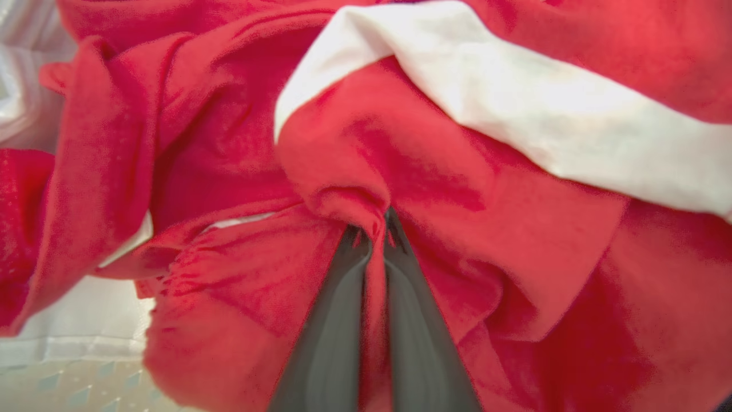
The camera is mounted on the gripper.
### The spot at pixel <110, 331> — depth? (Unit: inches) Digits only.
4.7

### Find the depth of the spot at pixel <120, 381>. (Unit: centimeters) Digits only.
11.2

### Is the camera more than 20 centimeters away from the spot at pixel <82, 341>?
No

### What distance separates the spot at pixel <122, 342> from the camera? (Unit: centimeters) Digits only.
12.2

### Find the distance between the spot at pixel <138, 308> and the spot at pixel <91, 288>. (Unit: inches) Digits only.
0.9

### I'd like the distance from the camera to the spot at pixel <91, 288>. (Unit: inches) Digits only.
4.5

